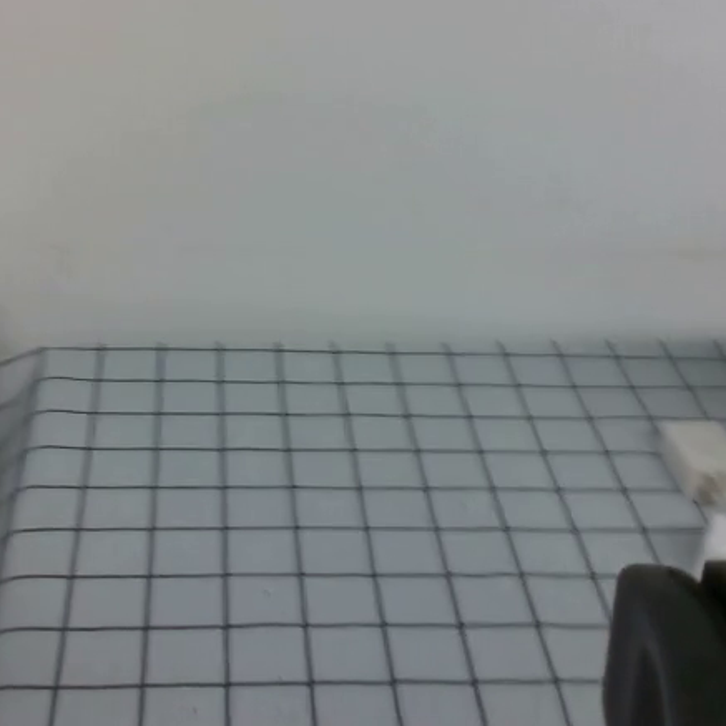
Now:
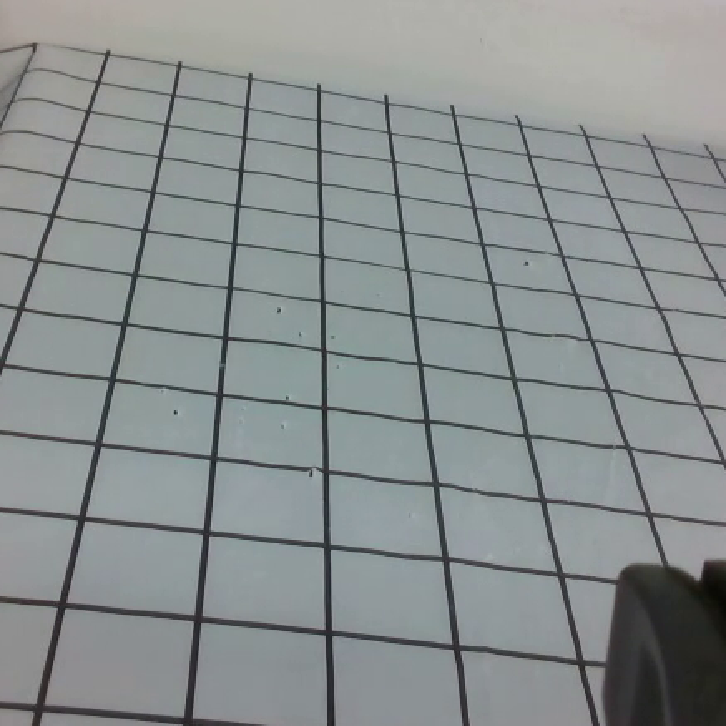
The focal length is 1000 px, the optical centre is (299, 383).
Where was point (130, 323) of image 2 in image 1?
[150, 626]
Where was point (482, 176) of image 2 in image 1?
[422, 416]
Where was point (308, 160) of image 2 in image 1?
[277, 427]
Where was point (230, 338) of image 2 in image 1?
[230, 626]
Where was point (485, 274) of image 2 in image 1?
[431, 520]
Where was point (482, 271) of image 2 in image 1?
[428, 517]
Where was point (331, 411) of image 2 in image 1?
[316, 685]
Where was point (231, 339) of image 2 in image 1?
[231, 627]
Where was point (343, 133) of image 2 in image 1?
[303, 392]
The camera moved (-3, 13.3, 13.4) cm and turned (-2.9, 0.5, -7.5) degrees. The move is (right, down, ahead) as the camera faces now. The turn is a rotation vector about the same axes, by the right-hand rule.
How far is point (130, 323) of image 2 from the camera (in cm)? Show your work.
Same point in image 1: (150, 626)
Lens distortion: small
With the camera's turn undone = (150, 626) rotated by (2.9, -0.5, 7.5) degrees = (116, 552)
Parallax in y = 552 - 323 = 229 px
Pixels from centre = 552 - 383 = 169 px
Depth = (focal length * move down - pixels from centre * move ahead) / parallax = (1000 * 13.3 - 169 * 13.4) / 229 = (13300 - 2264.6) / 229 = 11035.4 / 229 = 48.2 cm
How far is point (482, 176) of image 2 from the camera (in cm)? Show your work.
Same point in image 1: (422, 416)
Lens distortion: small
With the camera's turn undone = (422, 416) rotated by (2.9, -0.5, 7.5) degrees = (411, 381)
Parallax in y = 381 - 176 = 205 px
Pixels from centre = 381 - 383 = -2 px
Depth = (focal length * move down - pixels from centre * move ahead) / parallax = (1000 * 13.3 - (-2) * 13.4) / 205 = (13300 - (-26.8)) / 205 = 13326.8 / 205 = 65.0 cm
